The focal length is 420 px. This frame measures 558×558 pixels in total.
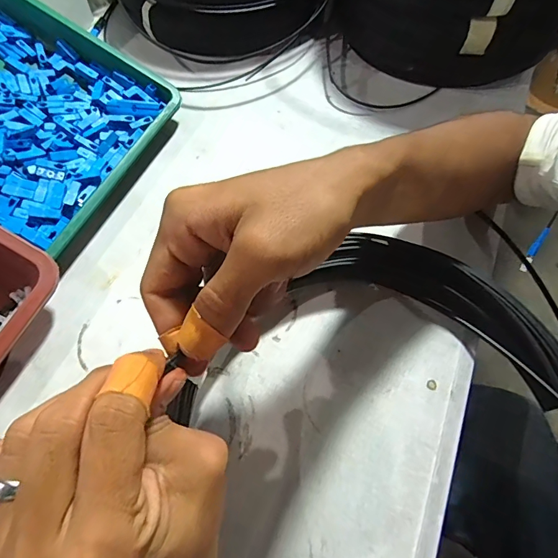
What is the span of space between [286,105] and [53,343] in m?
0.33

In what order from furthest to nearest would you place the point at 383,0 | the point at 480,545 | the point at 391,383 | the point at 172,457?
the point at 480,545, the point at 383,0, the point at 391,383, the point at 172,457

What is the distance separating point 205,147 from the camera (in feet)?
1.41

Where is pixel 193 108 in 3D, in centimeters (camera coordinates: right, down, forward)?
(-10.0, -20.0, 45.9)

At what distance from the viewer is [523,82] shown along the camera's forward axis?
1.523 feet

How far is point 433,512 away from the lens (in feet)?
0.93

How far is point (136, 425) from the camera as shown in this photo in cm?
15.3

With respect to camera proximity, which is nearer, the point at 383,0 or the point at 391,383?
the point at 391,383

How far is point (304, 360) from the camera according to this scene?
32.9 cm

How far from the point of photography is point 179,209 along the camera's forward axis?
18.3 centimetres

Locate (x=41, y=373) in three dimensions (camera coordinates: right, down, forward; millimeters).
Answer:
(-182, 70, 326)

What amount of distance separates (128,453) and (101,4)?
0.62 m

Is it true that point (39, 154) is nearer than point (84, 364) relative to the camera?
No

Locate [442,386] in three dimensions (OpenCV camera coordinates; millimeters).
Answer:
(117, 74, 317)

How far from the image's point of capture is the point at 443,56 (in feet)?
1.40

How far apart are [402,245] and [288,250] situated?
0.18 m

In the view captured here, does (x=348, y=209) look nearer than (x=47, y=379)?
Yes

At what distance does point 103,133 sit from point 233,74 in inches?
7.17

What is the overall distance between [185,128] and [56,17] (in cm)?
17.0

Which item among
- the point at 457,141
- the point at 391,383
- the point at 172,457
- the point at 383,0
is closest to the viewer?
the point at 172,457

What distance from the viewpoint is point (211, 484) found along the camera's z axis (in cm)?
17.5

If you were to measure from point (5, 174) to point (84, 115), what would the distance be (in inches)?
4.03

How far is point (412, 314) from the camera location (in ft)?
1.12
